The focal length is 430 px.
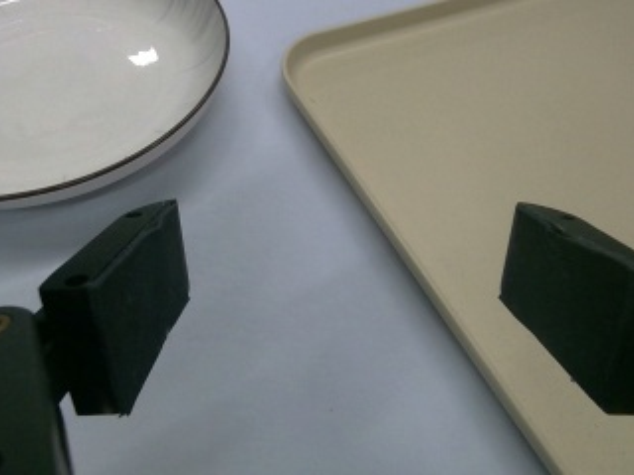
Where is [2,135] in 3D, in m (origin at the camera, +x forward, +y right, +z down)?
(0.195, -0.145, -0.047)

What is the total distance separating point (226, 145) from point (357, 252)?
0.084 m

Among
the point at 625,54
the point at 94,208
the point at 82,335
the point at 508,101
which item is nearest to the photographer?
the point at 82,335

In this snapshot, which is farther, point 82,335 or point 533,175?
point 533,175

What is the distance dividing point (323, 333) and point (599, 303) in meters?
0.105

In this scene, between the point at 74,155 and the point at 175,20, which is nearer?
the point at 74,155

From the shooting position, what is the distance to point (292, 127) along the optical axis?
22.2 cm

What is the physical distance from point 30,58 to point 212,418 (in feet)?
0.683

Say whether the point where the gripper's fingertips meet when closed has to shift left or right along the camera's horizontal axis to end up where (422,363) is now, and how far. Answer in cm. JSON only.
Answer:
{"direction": "right", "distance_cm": 3.1}

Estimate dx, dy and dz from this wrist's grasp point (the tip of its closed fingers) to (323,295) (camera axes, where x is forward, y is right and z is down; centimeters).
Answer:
(6.2, -0.7, 1.7)

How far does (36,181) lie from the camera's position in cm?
18.3

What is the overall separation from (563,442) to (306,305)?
0.106m

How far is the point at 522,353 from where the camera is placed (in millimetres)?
170

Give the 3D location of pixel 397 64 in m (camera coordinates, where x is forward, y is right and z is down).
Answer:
(0.252, 0.047, -0.102)

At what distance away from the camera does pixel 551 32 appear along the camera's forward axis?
28.6 centimetres

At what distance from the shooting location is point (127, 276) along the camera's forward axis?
0.255 feet

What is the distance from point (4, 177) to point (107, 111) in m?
0.055

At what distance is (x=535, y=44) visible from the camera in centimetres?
27.7

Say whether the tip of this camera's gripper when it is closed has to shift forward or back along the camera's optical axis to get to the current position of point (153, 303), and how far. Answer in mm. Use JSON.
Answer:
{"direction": "back", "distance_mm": 26}

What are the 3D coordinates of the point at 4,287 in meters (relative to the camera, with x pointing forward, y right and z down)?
(0.163, -0.120, 0.019)

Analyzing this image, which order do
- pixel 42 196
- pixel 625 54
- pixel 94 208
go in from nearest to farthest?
pixel 42 196
pixel 94 208
pixel 625 54

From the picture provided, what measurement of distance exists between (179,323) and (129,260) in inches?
3.56

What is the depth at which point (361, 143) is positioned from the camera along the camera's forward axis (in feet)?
0.714

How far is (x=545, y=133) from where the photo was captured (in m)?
0.235

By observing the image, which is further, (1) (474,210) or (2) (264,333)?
(1) (474,210)

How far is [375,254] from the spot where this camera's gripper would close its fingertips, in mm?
77

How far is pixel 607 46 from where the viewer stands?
0.941ft
